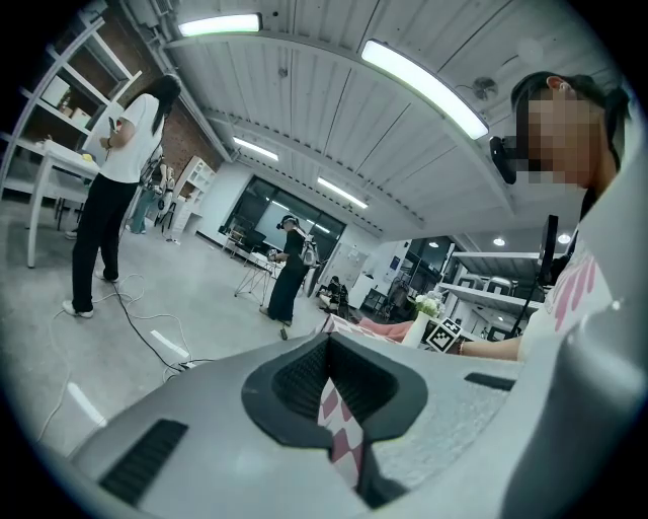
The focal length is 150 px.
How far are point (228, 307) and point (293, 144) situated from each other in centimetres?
320.5

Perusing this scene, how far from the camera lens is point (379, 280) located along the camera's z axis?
481.7cm

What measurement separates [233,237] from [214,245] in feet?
2.212

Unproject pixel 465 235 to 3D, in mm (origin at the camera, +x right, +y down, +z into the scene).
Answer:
(6214, -999, 5406)

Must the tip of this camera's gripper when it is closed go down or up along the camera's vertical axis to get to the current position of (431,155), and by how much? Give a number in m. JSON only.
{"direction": "up", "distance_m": 1.474}

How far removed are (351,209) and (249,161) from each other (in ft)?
11.886

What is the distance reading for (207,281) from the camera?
1971 millimetres

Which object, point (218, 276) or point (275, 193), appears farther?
point (275, 193)

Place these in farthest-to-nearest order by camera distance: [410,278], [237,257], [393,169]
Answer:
[410,278]
[237,257]
[393,169]

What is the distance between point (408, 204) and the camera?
3.010 meters

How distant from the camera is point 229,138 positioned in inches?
125.83

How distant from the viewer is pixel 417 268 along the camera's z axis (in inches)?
192.89

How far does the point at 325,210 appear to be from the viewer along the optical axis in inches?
179.65

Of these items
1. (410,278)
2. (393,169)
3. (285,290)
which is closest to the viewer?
(285,290)

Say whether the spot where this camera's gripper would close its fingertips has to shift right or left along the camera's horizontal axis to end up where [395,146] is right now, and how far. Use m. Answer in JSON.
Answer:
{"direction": "right", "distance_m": 1.008}

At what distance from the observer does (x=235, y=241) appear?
4120mm

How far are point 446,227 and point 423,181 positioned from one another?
1.213 m

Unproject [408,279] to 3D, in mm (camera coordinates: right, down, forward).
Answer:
(2846, 736, 4885)

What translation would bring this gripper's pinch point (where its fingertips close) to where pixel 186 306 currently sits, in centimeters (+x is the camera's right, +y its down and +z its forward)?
(-144.3, 44.9, 110.4)

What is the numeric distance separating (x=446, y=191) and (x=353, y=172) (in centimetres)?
180.6

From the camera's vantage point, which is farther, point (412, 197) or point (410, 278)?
point (410, 278)

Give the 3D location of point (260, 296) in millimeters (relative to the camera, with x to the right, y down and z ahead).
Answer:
(-1184, 699, 2603)

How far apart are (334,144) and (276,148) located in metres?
1.696

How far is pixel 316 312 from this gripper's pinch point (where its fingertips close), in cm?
350.6

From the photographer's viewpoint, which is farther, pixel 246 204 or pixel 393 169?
pixel 246 204

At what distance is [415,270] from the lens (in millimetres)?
4873

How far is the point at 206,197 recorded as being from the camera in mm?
3952
